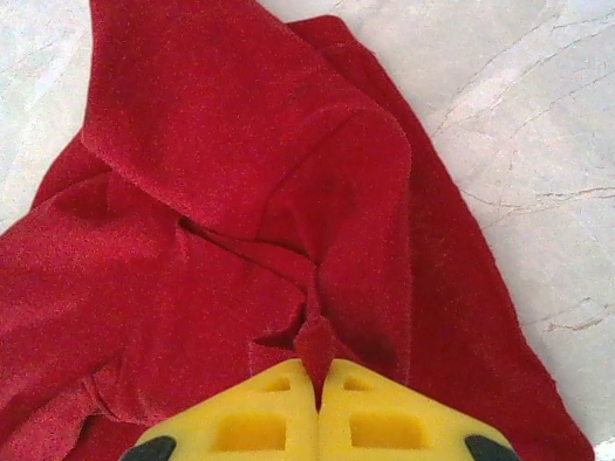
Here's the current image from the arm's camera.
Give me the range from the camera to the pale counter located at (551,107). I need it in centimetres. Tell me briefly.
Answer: About 19.4 cm from the camera.
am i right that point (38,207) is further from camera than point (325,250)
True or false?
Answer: True.
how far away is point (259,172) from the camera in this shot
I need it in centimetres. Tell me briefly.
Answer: Maybe 20.3 cm.
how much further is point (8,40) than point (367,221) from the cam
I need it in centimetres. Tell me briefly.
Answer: Roughly 11.5 cm farther from the camera.
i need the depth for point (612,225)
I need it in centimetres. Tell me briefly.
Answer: Point (612,225) sits about 18.6 cm away.
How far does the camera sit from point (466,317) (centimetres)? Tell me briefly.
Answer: Somewhere near 19.3 cm.
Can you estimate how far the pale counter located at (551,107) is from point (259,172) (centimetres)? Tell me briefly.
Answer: About 12.9 cm.
